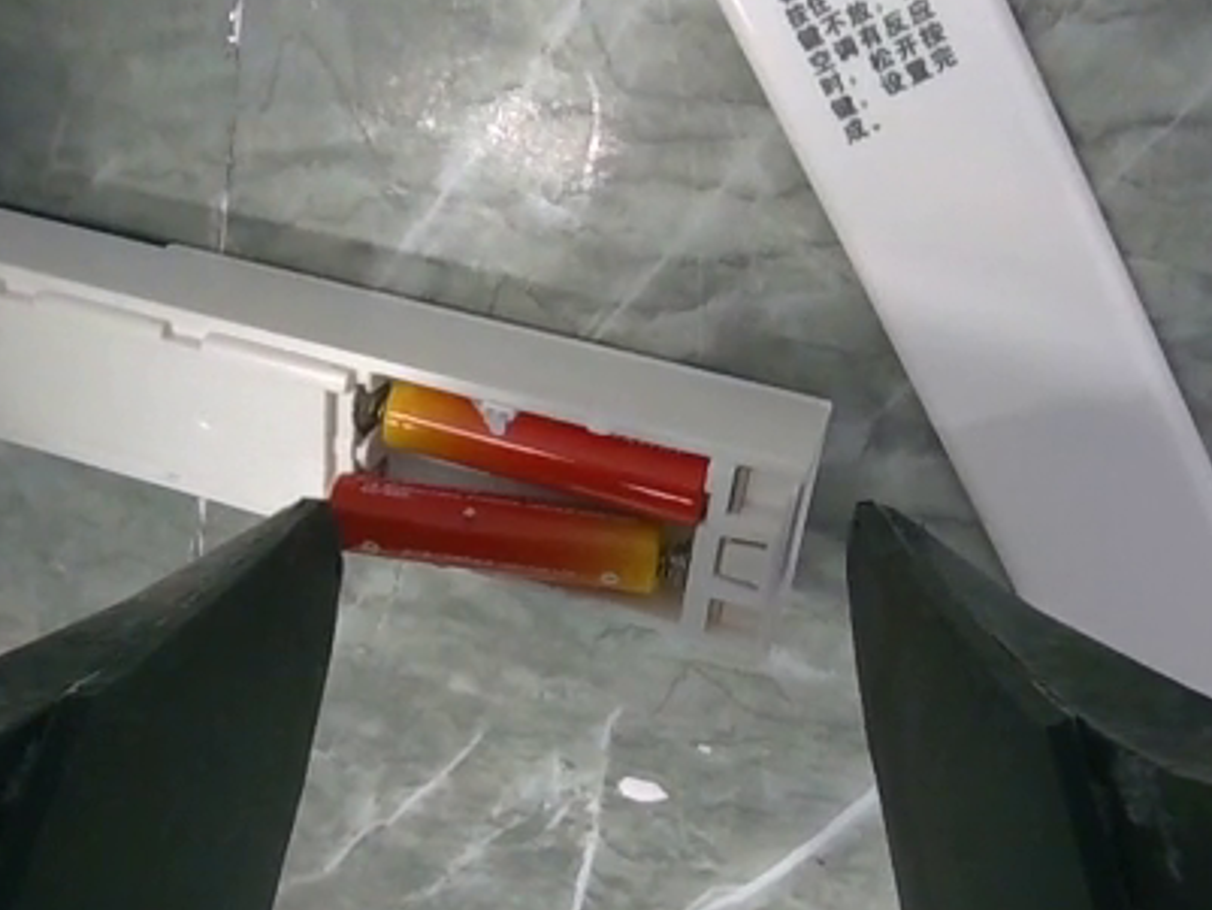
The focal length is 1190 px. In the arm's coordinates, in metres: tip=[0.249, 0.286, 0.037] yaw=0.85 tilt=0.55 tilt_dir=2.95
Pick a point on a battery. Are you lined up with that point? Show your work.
Battery: at (648, 479)
Spot straight below the gripper: (592, 525)
Error right in the picture ≈ 0.007 m
Error up in the picture ≈ 0.007 m
Picture right, in the arm's axes = (cos(yaw), sin(yaw)) = (cos(0.85), sin(0.85)) = (0.660, 0.751)
Picture up, in the arm's axes = (-sin(yaw), cos(yaw)) = (-0.751, 0.660)
Move = error right × picture right + error up × picture up = 0.007 × (0.660, 0.751) + 0.007 × (-0.751, 0.660) = (-0.001, 0.010) m
Target = tip + move = (0.249, 0.286) + (-0.001, 0.010) = (0.248, 0.296) m
Length of the move = √((-0.001)² + 0.010²) = 0.010 m
Lined up (within 0.02 m)? 0.010 < 0.02, so yes
